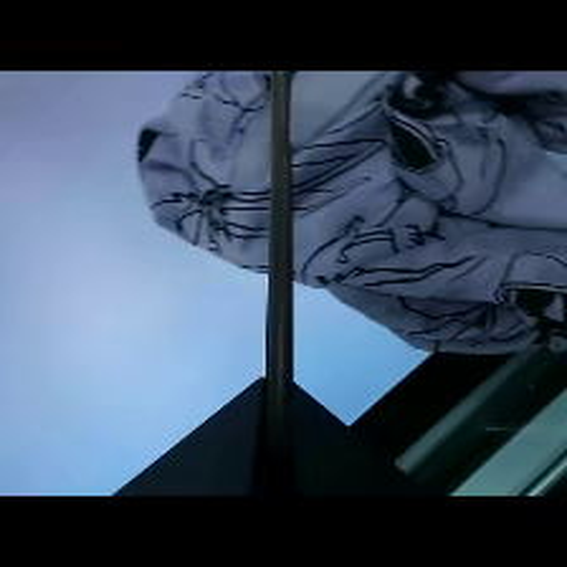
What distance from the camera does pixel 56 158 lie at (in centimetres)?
45.6

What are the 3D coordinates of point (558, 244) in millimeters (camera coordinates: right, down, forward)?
(190, -32, 393)

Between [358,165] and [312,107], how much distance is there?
2.56 inches

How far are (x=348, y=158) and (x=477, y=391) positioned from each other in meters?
0.18

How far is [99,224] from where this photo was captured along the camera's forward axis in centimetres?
44.6

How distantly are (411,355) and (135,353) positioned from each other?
19.2cm

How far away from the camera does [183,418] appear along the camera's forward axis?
0.42 metres

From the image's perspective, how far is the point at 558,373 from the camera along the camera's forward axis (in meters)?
0.42

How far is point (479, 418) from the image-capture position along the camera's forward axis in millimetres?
415

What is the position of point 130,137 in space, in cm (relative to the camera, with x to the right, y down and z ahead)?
(-10.1, -11.8, 45.9)

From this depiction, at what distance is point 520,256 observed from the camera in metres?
0.38

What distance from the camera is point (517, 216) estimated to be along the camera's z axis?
0.41 metres

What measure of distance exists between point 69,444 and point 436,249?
279mm

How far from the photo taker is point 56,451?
412 millimetres

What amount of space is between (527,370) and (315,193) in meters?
0.19

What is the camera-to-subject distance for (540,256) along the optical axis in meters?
0.38

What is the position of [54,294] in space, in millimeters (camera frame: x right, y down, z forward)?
(-150, 1, 435)

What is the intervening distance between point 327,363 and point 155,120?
8.67 inches
